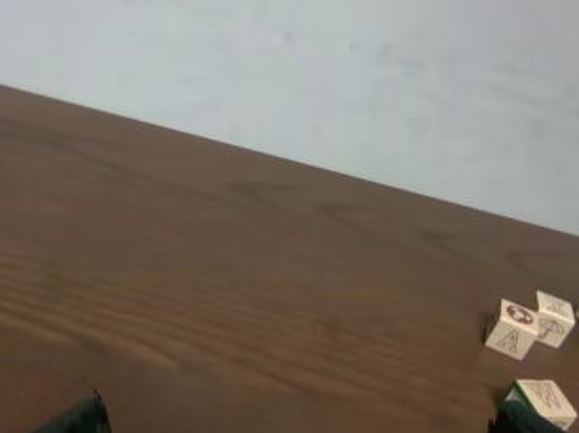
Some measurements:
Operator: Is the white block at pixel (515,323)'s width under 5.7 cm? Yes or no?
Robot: yes
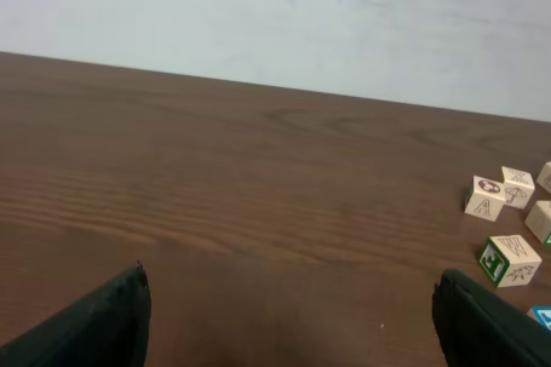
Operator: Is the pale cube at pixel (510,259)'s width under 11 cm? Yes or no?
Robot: yes
